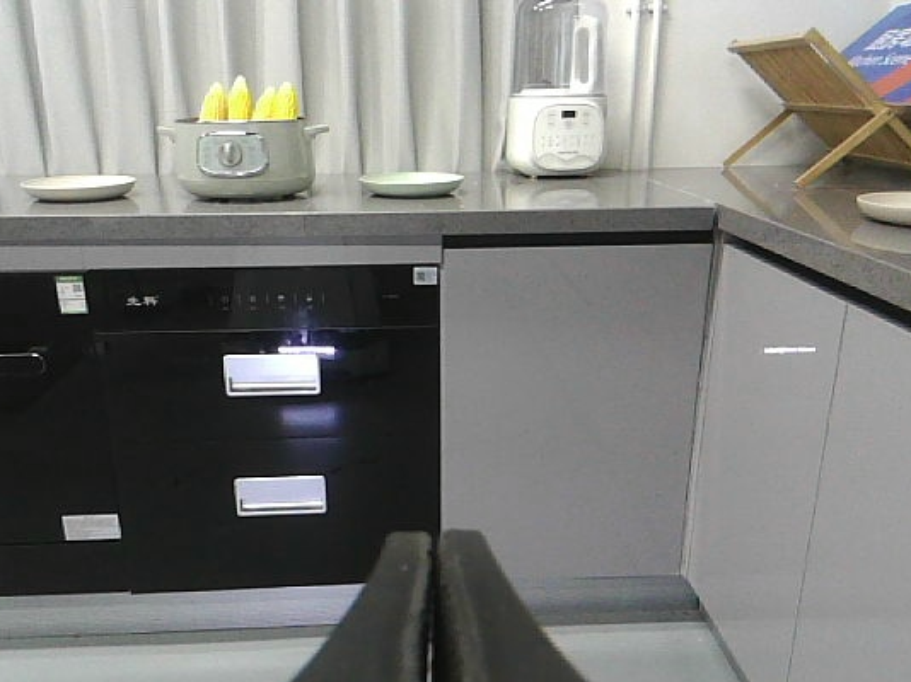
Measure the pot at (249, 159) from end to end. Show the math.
Physical size ≈ 23.6 cm
Edge pixels: (174, 159), (311, 159)
Size in the image = 311 - 174 = 137 px
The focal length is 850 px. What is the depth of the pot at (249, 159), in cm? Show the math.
Depth = focal length × physical size / size in the image = 850 × 23.6 / 137 = 146.4 cm
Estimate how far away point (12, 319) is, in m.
1.43
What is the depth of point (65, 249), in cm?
139.3
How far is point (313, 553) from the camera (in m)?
1.62
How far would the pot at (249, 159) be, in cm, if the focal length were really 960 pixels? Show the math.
Depth = focal length × physical size / size in the image = 960 × 23.6 / 137 = 165.4 cm
